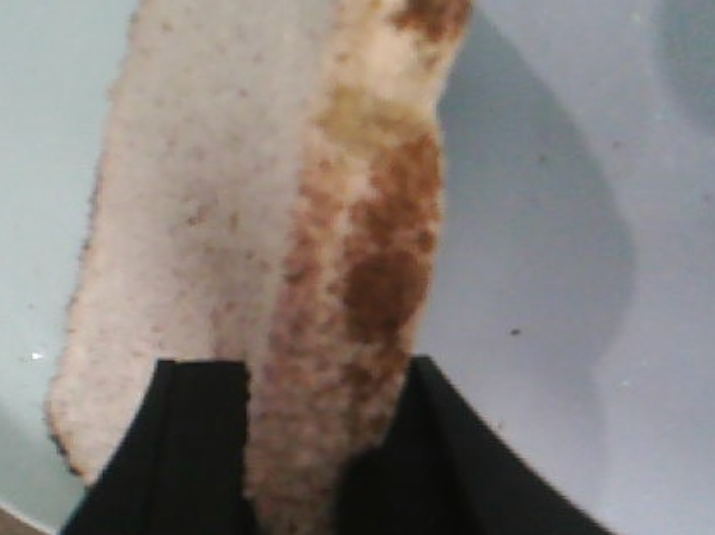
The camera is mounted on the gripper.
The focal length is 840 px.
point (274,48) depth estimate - 5 inches
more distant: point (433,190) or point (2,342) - point (2,342)
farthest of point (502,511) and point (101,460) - point (101,460)
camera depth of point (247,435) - 4 inches
